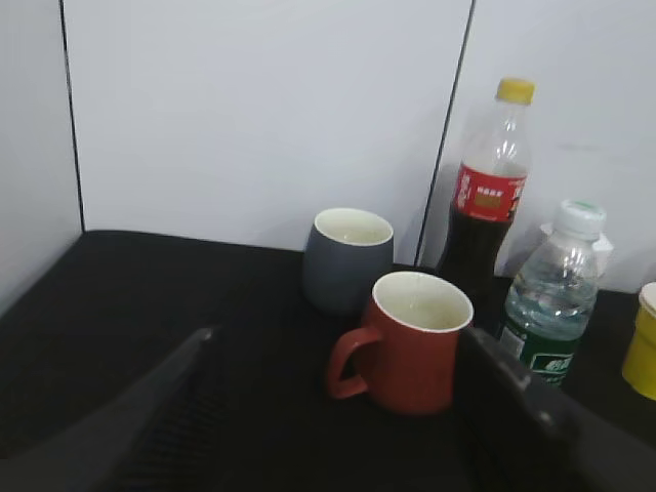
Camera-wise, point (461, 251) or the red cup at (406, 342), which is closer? the red cup at (406, 342)
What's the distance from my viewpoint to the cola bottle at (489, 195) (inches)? 18 inches
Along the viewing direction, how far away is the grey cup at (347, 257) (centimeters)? 46 centimeters
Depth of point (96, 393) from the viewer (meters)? 0.37 meters
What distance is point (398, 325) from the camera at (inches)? 14 inches
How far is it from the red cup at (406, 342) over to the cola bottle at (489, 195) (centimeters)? 18 centimeters
